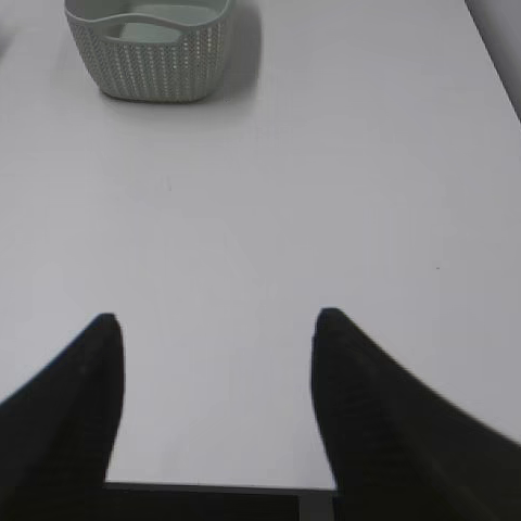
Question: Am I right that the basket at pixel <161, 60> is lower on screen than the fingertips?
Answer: No.

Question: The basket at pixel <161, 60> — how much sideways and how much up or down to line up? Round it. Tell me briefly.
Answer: Move the gripper 2 inches left and 1 inch up.

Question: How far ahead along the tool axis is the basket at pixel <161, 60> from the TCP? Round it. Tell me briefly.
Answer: Around 16 inches forward.

